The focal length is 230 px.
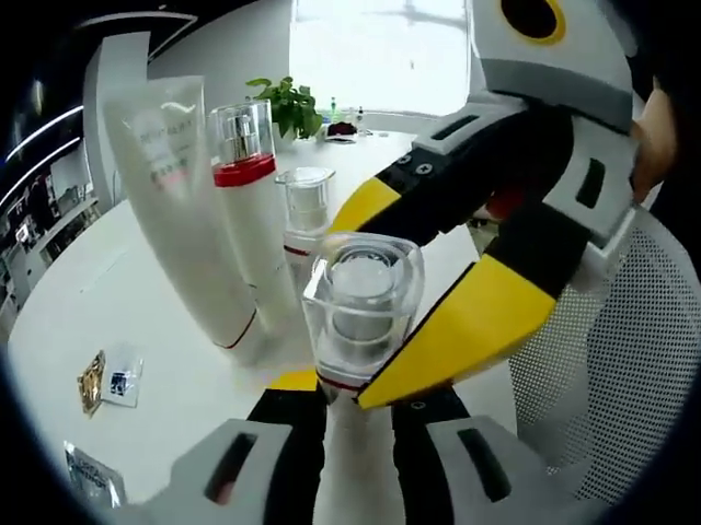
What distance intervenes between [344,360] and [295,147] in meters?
1.027

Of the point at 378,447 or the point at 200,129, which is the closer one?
the point at 200,129

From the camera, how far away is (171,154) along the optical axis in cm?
6.8

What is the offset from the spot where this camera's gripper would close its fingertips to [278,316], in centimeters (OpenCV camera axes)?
(-6.2, -0.5, 5.8)

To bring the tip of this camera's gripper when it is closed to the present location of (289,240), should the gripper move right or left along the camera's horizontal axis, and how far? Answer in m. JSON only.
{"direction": "left", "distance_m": 0.034}

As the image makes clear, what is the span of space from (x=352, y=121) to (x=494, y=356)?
64.55 inches

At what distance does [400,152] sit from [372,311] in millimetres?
885

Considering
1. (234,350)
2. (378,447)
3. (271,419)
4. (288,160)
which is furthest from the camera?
(288,160)

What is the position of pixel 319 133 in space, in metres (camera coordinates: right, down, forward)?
(-0.182, -0.634, 1.014)

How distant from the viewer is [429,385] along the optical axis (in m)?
0.041

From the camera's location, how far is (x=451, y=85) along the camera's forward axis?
1627 millimetres

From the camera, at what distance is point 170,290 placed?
0.206 metres

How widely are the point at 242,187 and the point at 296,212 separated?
38 mm

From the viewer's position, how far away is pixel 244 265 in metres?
0.148

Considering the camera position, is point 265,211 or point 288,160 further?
point 288,160

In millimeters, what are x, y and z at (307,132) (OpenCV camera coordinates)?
(-204, -539, 846)

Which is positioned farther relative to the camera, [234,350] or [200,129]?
[234,350]

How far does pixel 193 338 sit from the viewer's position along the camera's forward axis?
163 mm

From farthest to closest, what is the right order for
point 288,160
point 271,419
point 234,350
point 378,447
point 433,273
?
1. point 288,160
2. point 433,273
3. point 234,350
4. point 378,447
5. point 271,419

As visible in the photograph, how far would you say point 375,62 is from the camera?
1.617 meters

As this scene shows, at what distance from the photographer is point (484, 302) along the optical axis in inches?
1.67

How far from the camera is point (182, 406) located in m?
0.111

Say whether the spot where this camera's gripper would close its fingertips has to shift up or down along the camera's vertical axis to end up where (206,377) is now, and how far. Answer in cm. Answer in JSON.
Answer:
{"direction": "down", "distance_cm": 4.0}

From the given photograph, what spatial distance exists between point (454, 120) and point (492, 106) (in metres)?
0.022

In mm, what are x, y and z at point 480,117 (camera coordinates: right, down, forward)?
(53, -61, 73)

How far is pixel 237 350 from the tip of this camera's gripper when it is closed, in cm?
8.0
